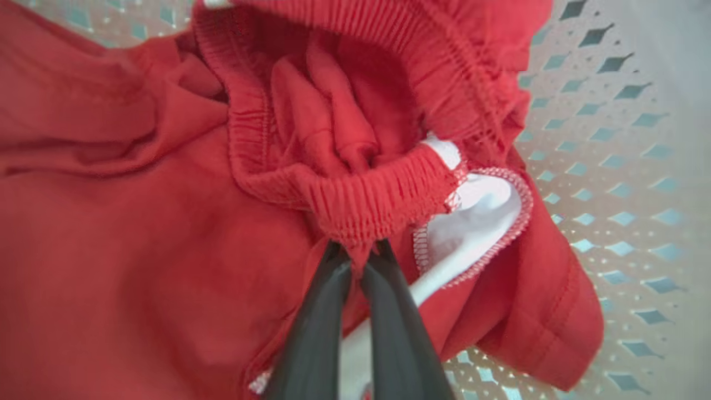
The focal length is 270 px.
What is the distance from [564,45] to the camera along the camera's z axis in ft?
0.328

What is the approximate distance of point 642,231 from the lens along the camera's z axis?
0.314 feet

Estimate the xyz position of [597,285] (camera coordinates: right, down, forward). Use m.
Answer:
(0.096, 0.029, 0.103)

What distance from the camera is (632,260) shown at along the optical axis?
96mm

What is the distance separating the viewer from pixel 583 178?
0.116 meters

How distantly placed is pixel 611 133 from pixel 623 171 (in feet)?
0.054

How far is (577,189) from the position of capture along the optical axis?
0.119 m

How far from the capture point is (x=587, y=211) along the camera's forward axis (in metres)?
0.115

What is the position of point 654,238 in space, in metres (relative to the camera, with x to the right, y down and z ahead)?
(0.109, 0.009, 0.092)

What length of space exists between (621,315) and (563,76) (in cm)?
9.6

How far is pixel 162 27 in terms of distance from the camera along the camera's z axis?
11.1cm

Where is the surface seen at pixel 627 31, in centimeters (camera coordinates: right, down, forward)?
(9.3, -6.3, 8.5)

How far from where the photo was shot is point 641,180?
0.098m

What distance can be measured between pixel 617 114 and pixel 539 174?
0.132 feet

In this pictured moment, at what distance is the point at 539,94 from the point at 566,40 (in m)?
0.023

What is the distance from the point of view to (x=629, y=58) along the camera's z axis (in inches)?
3.49
